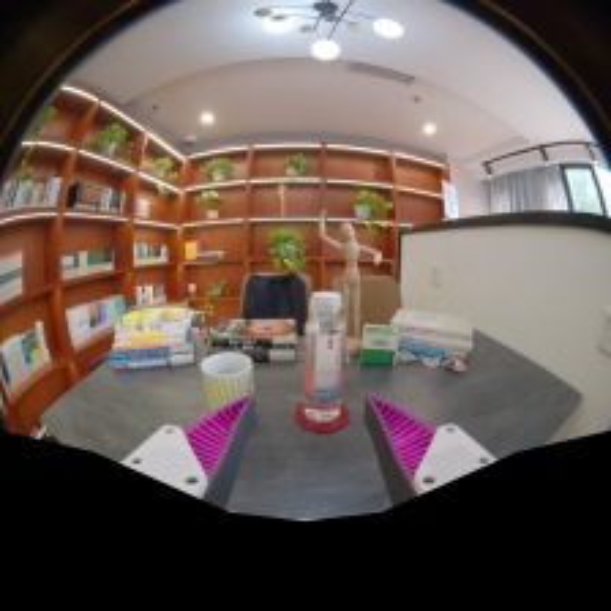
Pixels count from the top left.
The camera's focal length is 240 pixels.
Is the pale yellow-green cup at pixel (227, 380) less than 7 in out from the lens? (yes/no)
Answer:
No
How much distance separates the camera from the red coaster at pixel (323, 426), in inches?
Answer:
12.4 in
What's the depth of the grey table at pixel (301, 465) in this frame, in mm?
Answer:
245 mm
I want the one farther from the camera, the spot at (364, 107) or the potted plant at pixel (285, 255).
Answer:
The potted plant at pixel (285, 255)
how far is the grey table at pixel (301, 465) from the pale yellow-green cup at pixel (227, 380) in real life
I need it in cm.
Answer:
14.6 cm
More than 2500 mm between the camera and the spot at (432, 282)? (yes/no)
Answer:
No
